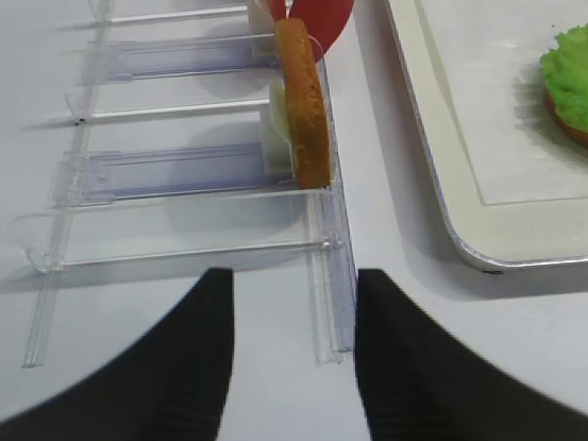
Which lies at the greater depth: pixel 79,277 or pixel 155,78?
pixel 155,78
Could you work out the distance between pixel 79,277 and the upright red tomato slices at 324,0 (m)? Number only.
0.239
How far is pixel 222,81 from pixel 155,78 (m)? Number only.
0.052
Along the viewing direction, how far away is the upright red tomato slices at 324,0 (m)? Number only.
0.348
